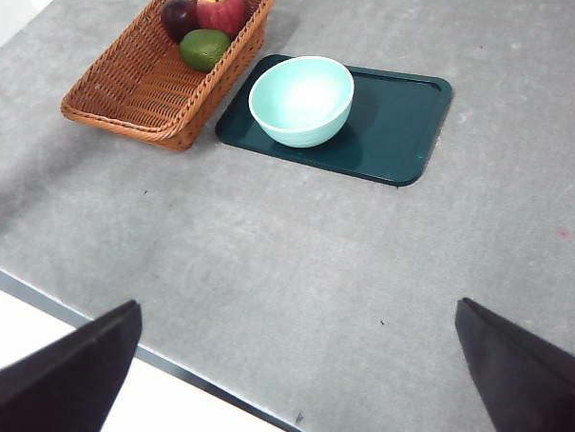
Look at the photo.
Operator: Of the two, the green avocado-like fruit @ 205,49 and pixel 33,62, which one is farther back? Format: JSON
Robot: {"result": "pixel 33,62"}
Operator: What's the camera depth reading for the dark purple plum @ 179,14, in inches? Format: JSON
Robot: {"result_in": 23.7}
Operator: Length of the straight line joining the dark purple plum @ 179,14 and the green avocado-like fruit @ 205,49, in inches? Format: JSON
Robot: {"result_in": 3.3}
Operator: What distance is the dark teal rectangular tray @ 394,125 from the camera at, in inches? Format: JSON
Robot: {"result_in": 19.6}
